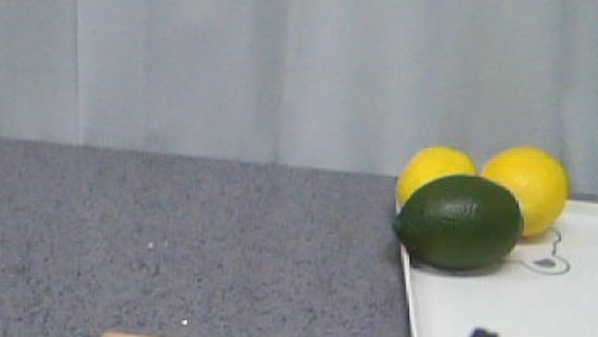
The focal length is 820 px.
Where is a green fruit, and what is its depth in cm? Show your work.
Location: (459, 224)
Opposite edges: (393, 223), (521, 223)
Size in pixels = 521 - 393 = 128 px
Real size ~ 8.6 cm
Distance = focal length * real size / size in pixels = 820 * 8.6 / 128 = 55.1 cm
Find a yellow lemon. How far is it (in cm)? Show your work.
Location: (538, 179)
Opposite edges: (509, 149), (555, 219)
Size in pixels = sqrt((555 - 509)**2 + (219 - 149)**2) = 84 px
Real size ~ 6.6 cm
Distance = focal length * real size / size in pixels = 820 * 6.6 / 84 = 64.4 cm
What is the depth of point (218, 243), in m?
0.617
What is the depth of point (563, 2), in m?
0.668
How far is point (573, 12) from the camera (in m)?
0.671
